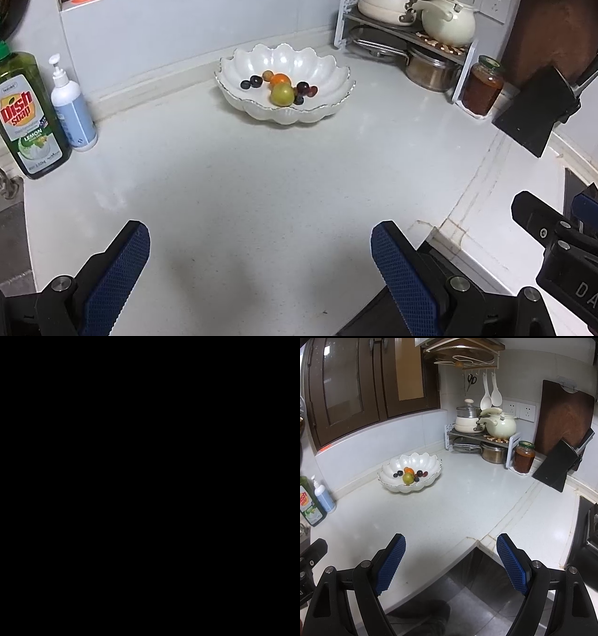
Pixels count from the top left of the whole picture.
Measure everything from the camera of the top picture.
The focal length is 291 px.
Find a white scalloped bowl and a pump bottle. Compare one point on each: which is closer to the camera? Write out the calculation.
White scalloped bowl: pixel (325, 68), depth ≈ 64.9 cm
Pump bottle: pixel (72, 110), depth ≈ 42.5 cm
Compare the depths: 42.5 < 64.9
Closer: pump bottle
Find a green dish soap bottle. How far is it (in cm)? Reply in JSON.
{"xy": [22, 115], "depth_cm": 35.2}
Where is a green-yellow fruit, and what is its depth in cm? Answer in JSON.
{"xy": [281, 95], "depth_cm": 55.9}
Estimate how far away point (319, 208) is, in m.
0.409
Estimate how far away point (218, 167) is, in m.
0.468
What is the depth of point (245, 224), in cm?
38.7
